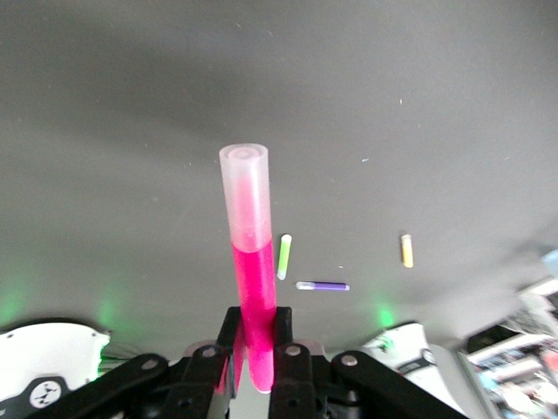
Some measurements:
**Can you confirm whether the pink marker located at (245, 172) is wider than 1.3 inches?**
No

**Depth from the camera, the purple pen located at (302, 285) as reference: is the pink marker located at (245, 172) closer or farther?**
Closer

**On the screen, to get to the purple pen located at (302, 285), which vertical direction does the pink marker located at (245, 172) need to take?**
Down

